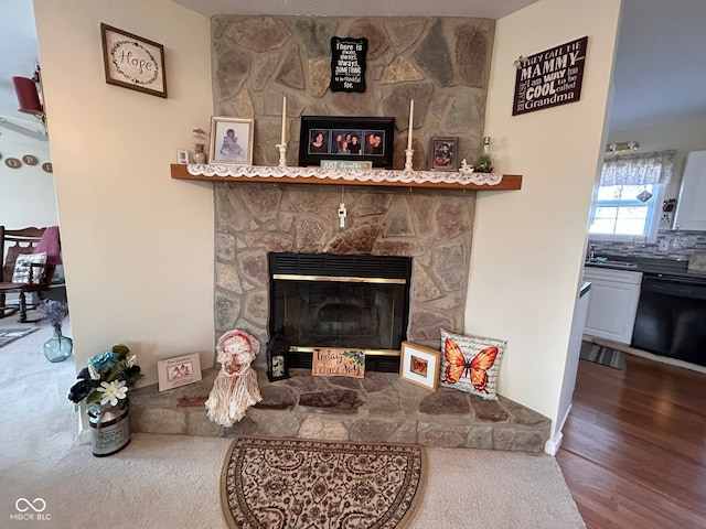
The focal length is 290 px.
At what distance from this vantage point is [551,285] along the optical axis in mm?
1553

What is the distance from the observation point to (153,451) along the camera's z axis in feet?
4.99

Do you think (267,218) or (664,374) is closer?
(267,218)

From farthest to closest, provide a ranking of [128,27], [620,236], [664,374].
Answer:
1. [620,236]
2. [664,374]
3. [128,27]

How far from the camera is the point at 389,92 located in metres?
1.74

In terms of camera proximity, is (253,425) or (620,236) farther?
(620,236)

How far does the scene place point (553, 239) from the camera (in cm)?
152

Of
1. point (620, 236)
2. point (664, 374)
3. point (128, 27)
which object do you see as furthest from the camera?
point (620, 236)

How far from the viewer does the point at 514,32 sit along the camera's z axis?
1.58 metres

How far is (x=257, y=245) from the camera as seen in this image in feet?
6.18

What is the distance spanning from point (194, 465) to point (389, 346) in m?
1.26

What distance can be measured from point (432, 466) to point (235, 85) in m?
2.38

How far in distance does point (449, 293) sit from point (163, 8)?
2.29m

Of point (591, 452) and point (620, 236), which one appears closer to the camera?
point (591, 452)

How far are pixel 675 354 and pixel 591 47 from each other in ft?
9.78

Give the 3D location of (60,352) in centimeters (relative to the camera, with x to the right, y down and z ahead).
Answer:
(-234, 70, 234)

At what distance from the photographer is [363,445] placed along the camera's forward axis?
62.2 inches

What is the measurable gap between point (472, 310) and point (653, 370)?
7.03ft

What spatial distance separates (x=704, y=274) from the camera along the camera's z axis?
275 cm

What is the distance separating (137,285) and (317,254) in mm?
1035

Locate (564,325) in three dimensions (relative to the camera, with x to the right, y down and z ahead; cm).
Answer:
(110, 32, 152)

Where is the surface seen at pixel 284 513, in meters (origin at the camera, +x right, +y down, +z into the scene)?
(-0.29, 1.03, 1.21)

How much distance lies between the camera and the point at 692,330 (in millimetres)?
2629
